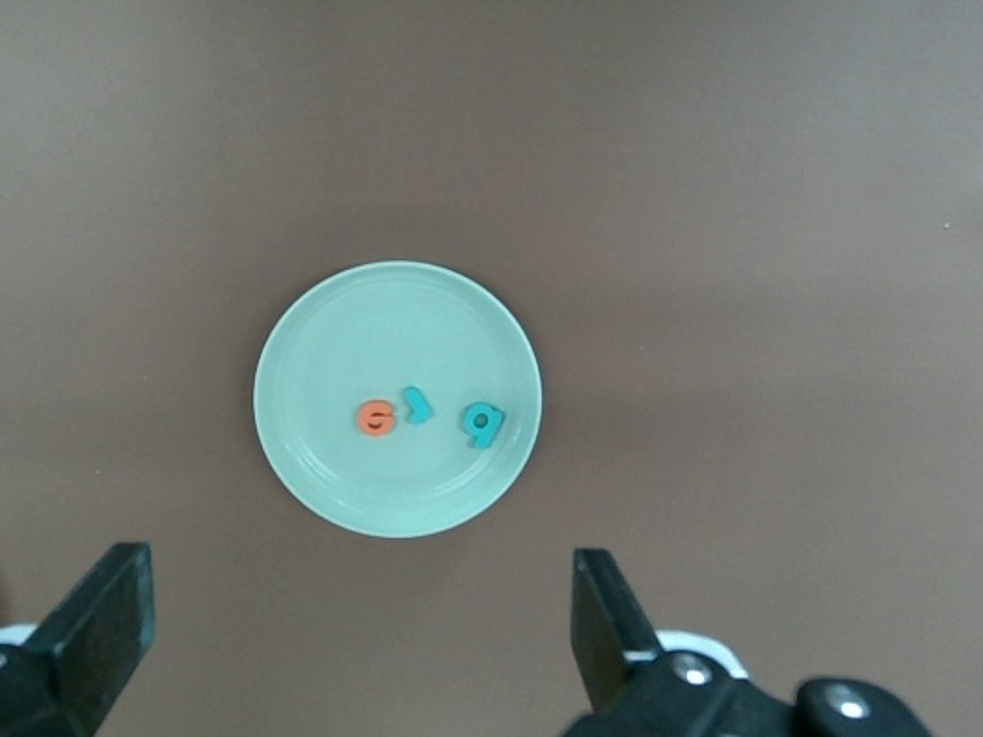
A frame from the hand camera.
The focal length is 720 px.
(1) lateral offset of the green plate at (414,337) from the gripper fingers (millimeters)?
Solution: 12 mm to the right
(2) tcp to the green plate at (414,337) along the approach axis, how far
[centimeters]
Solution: 34.8 cm
